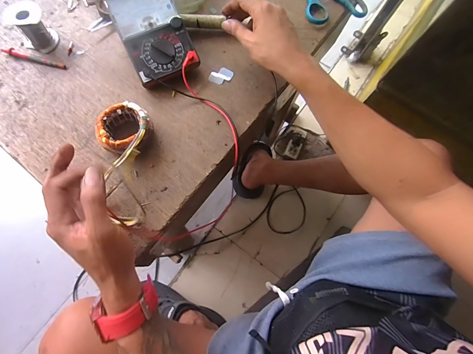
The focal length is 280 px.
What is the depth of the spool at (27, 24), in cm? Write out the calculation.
Edges: (9, 5), (54, 49)
Real size ≈ 10.1 cm
Apparent size = √((54 - 9)² + (49 - 5)²) = 63 px
Depth = focal length × real size / apparent size = 280 × 10.1 / 63 = 44.9 cm
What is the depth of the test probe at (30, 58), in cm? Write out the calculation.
Edges: (0, 49), (66, 66)
Real size ≈ 10.9 cm
Apparent size = √((66 - 0)² + (66 - 49)²) = 68 px
Depth = focal length × real size / apparent size = 280 × 10.9 / 68 = 44.9 cm
